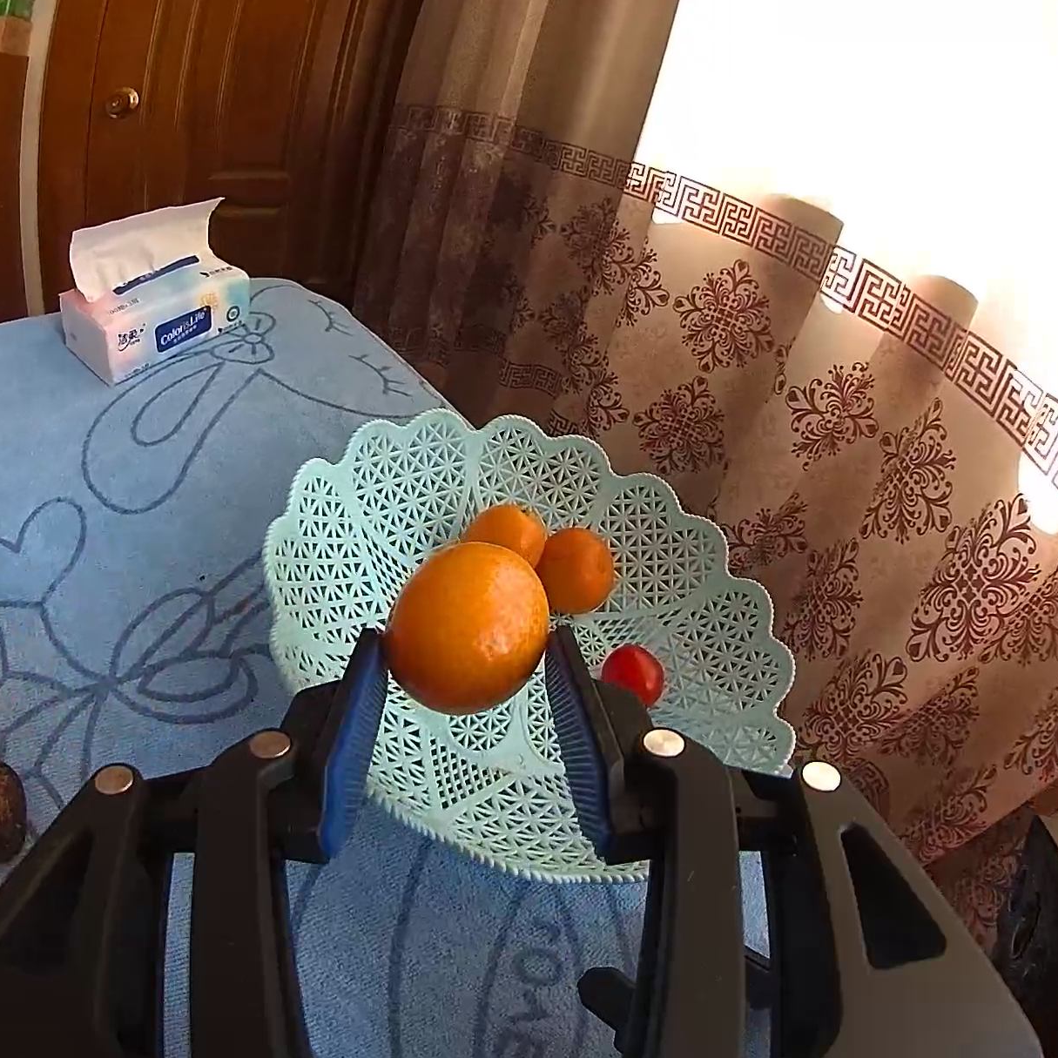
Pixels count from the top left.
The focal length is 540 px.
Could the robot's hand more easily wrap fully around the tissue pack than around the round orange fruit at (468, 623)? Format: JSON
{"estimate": "no"}

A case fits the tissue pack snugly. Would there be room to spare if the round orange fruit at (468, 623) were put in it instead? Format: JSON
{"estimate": "yes"}

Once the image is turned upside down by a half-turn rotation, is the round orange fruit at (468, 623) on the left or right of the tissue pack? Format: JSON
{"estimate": "left"}

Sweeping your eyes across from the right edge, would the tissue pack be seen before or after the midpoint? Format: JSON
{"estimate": "after"}

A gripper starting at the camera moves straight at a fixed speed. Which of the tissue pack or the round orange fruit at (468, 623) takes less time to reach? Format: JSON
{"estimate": "the round orange fruit"}

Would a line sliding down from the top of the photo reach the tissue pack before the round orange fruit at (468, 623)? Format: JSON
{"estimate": "yes"}

